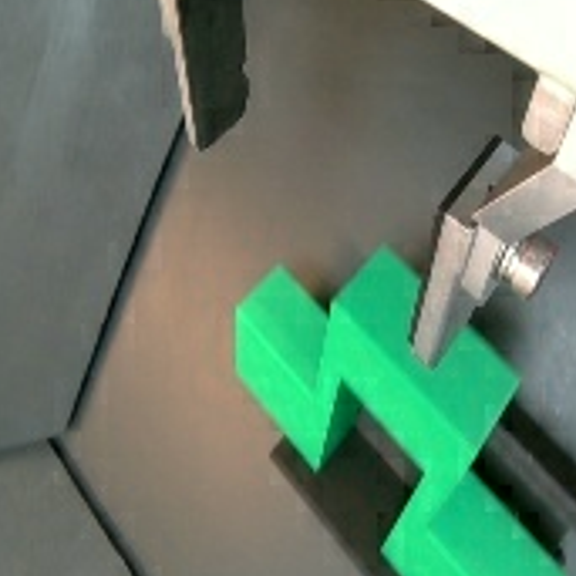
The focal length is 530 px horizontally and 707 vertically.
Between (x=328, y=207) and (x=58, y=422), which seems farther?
(x=58, y=422)

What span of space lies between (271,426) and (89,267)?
0.480 feet

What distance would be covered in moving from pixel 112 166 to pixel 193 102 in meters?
0.194

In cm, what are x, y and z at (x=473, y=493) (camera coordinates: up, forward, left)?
(-6.5, 21.6, -7.7)

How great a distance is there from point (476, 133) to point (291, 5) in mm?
116

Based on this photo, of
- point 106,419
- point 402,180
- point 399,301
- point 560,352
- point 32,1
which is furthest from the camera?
point 106,419

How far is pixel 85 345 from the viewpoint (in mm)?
364

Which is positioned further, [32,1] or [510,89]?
[32,1]

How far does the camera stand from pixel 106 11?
300 millimetres

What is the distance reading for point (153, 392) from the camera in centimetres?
35.1

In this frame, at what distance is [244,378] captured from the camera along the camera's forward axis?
0.896ft

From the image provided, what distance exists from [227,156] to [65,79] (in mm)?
99

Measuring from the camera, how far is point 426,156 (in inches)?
10.31

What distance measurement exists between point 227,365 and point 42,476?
17.3cm

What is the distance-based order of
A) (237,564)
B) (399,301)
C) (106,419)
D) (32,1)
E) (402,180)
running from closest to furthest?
1. (399,301)
2. (402,180)
3. (32,1)
4. (237,564)
5. (106,419)

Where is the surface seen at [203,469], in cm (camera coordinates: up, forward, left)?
(-8.8, 33.2, 5.4)

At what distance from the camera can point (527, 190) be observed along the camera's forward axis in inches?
3.89

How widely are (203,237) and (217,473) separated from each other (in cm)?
11.1

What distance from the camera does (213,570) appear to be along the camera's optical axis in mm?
331

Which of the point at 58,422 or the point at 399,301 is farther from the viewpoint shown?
the point at 58,422

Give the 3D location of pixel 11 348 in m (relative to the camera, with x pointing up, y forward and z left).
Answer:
(-0.031, 0.358, 0.190)

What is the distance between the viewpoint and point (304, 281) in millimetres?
295

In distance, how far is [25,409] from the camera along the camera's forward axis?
37.3 centimetres
